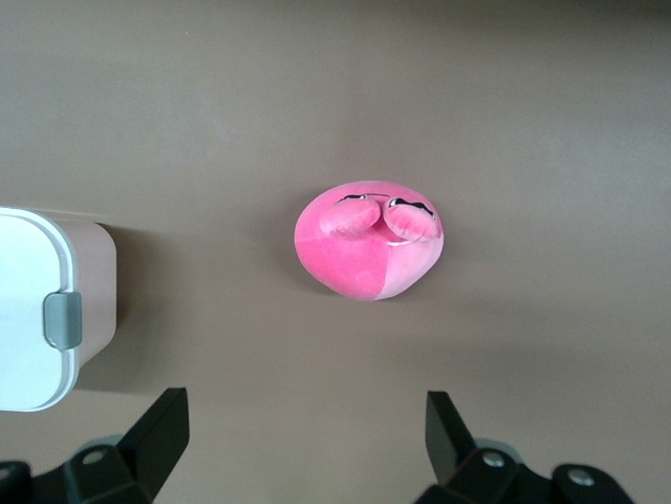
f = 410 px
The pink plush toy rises 19.6 centimeters from the table.
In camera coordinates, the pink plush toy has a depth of 42.7 centimeters.
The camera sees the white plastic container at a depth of 44.5 centimeters.
